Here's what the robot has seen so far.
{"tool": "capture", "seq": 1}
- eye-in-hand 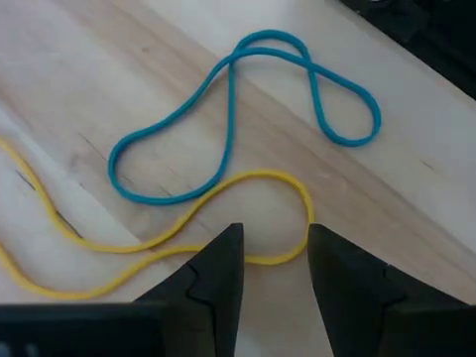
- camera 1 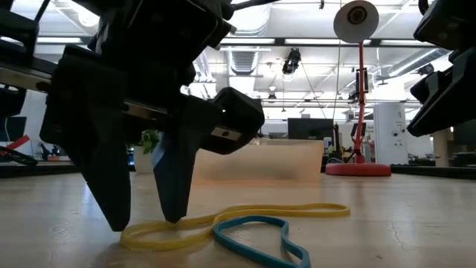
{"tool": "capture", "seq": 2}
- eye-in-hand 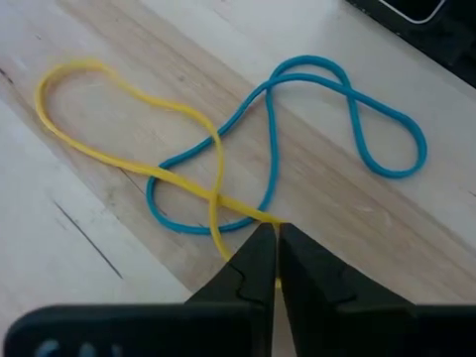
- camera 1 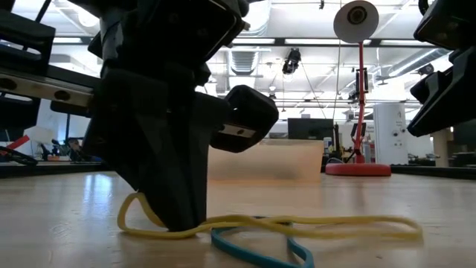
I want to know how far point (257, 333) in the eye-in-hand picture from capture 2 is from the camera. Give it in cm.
Looks like 3.5 centimeters.
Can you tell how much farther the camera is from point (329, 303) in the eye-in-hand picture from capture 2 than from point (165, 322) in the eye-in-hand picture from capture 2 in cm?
Around 2.4 centimeters, I think.
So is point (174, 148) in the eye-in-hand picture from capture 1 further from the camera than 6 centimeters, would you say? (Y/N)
Y
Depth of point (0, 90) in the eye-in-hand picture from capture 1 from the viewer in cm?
Maybe 12.0 centimeters.
